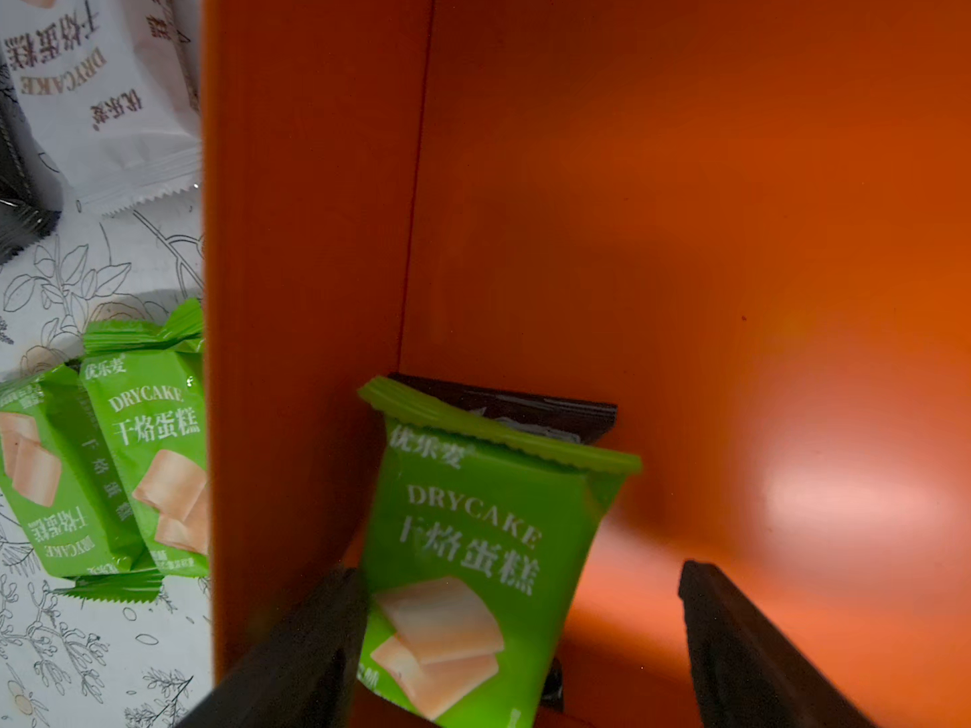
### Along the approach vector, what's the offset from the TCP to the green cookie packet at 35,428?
5.2 centimetres

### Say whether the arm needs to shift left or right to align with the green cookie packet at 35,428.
left

